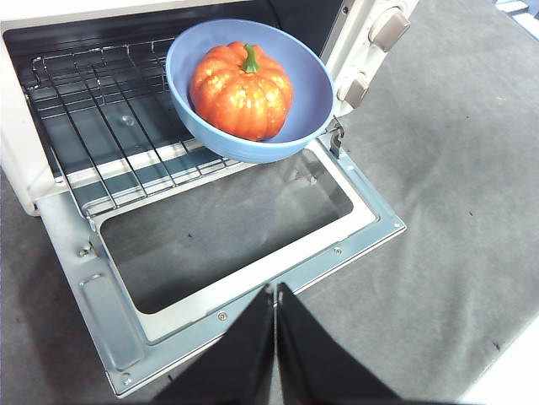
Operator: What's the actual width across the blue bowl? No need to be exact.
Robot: 5 in
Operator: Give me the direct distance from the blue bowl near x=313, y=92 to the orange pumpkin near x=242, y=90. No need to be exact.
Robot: 3 in
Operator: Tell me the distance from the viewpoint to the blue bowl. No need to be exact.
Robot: 14 in
